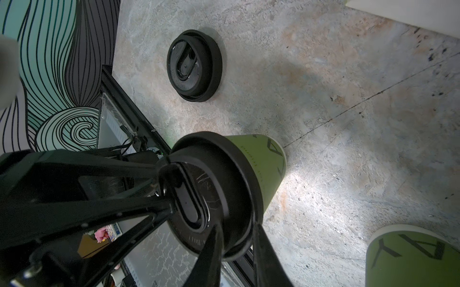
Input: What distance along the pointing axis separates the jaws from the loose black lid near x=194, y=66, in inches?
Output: around 6.7 inches
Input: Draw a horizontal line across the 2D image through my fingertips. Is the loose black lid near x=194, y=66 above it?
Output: yes
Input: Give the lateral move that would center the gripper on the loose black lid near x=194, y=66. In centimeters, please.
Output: left 5.3 centimeters
